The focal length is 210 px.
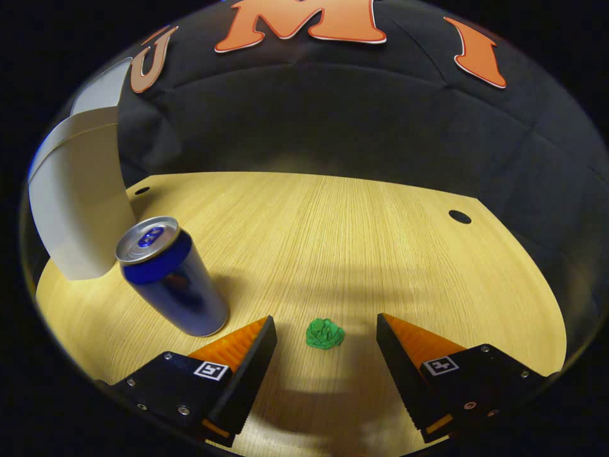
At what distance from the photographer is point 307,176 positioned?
471mm

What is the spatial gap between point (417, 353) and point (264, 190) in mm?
398

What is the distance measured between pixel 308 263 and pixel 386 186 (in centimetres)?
30.8

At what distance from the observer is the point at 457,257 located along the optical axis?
9.38 inches

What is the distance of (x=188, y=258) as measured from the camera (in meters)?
0.118

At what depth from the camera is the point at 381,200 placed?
378mm

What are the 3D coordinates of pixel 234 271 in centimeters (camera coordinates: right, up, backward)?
(-8.5, -5.8, -22.9)

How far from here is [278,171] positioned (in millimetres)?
492

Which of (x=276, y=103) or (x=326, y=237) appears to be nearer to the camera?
(x=326, y=237)

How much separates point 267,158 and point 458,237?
458 millimetres

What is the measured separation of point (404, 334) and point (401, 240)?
7.93 inches

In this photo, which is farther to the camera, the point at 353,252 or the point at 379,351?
the point at 353,252

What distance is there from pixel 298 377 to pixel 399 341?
9.4cm

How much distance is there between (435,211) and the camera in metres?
0.348

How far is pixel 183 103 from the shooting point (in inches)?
13.95

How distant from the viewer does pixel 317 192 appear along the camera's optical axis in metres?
0.403

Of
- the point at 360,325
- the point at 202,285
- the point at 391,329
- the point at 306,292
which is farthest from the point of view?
the point at 306,292

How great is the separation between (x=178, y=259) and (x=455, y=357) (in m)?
0.168

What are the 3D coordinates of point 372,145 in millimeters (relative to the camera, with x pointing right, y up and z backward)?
(145, 205, -389)

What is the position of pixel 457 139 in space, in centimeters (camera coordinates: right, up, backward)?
(33.3, 22.9, -31.4)

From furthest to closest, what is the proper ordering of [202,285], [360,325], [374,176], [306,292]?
[374,176]
[306,292]
[360,325]
[202,285]

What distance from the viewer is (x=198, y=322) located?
5.26 inches

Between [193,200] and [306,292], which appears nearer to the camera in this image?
[306,292]
